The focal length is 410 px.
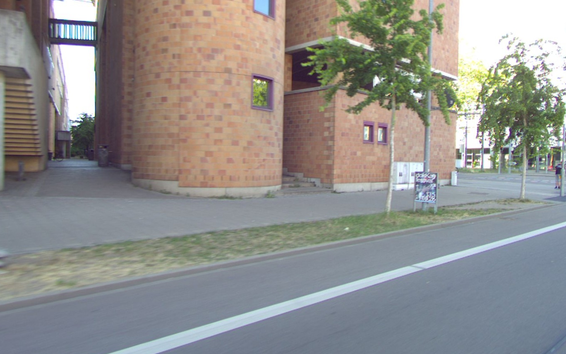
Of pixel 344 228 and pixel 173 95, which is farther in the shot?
pixel 173 95

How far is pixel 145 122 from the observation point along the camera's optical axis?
14.4 meters

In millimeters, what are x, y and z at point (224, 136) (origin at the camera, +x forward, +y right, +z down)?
(13991, -2041, -1340)

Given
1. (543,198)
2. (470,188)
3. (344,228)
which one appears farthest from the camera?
(470,188)

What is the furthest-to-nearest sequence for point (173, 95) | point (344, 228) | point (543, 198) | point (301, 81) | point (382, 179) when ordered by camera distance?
point (301, 81), point (382, 179), point (543, 198), point (173, 95), point (344, 228)

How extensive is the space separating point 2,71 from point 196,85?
568cm

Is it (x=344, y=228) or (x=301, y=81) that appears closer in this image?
(x=344, y=228)

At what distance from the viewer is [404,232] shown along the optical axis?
939 centimetres

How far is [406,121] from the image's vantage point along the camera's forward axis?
2177 cm

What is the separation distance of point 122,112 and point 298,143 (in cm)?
858

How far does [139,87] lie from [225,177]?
449cm

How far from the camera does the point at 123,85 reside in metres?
19.3

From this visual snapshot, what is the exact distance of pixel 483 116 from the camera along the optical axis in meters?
16.9

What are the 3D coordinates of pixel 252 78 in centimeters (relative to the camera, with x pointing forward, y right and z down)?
(1445, -109, -337)

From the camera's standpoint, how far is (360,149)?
62.6ft

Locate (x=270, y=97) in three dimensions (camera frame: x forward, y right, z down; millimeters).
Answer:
(15320, -476, -2862)

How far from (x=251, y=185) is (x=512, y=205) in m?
9.68

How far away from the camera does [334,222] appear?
999 centimetres

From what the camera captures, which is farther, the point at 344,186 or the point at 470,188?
the point at 470,188

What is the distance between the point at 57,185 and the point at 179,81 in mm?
5289

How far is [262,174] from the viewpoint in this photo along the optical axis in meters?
15.0

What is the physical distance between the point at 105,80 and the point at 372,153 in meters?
21.5

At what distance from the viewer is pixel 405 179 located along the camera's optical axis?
2106cm
